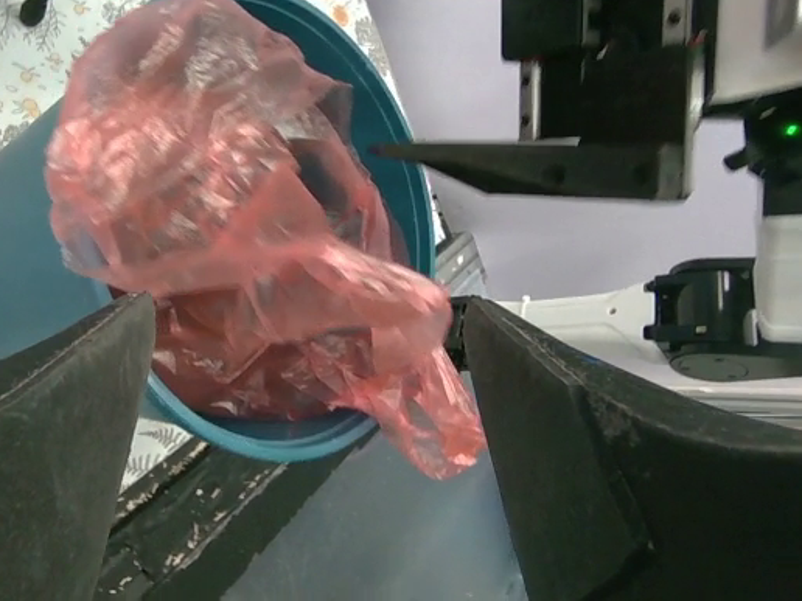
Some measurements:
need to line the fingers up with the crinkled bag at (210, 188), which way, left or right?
Left
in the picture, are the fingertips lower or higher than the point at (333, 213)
Lower
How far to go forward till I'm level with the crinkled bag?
Approximately 0.073 metres
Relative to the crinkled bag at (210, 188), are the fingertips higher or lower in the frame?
Lower
